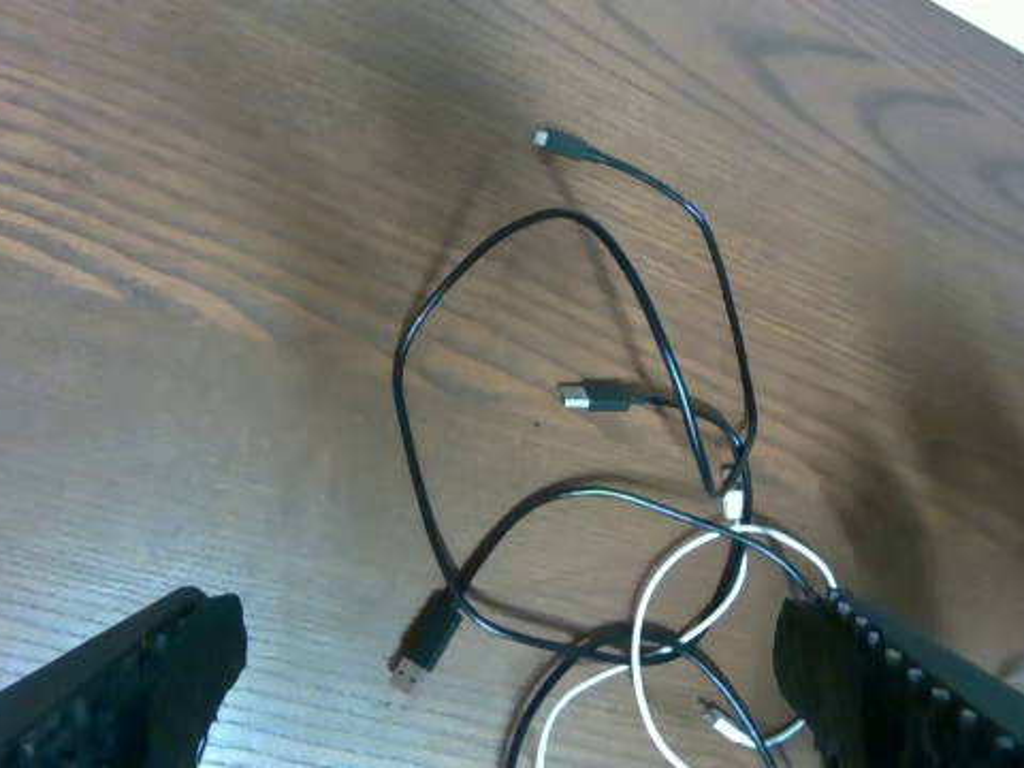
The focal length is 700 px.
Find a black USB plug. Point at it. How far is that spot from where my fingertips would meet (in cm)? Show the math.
Where the fingertips would meet: at (509, 630), depth ≈ 9.5 cm
Black USB plug: at (434, 628), depth ≈ 30.6 cm
Forward = object depth - fingertip depth = 30.6 - 9.5 = 21.1 cm
Right of the fingertips ≈ -3.6 cm
Down from the fingertips ≈ 7.4 cm
Straight-line distance = sqrt(forward^2 + right^2 + down^2) = sqrt(21.1^2 + (-3.6)^2 + 7.4^2) = 22.6 cm
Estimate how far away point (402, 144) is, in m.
0.331
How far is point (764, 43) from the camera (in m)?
0.411
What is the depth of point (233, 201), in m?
0.303
